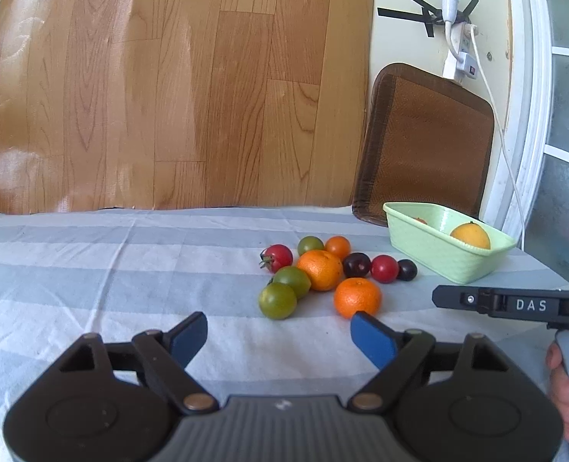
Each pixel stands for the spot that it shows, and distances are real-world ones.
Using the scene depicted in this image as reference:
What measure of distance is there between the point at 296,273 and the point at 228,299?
60 millimetres

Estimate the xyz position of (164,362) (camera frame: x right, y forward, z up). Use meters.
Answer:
(-0.035, 0.072, -0.038)

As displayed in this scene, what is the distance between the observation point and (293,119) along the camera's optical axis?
1.504 feet

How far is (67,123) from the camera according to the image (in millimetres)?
361

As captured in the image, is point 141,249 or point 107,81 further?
point 107,81

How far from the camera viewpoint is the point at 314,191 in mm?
519

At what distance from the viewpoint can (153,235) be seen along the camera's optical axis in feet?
1.07

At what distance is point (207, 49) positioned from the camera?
0.38 metres

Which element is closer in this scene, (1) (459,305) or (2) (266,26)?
(1) (459,305)

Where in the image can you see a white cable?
(503,147)

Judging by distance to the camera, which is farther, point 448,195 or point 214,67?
point 448,195

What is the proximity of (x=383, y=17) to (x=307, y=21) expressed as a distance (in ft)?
0.53

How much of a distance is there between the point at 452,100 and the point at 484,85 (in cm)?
16.6

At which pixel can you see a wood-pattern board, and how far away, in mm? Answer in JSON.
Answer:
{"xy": [169, 102], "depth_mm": 400}

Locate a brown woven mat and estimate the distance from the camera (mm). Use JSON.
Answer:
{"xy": [425, 144], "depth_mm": 507}

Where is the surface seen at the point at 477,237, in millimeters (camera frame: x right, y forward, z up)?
(250, 308, -4)

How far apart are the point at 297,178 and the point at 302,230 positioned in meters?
0.13

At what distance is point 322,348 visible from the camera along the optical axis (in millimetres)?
186

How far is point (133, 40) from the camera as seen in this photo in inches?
13.33

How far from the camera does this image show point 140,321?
0.18 m
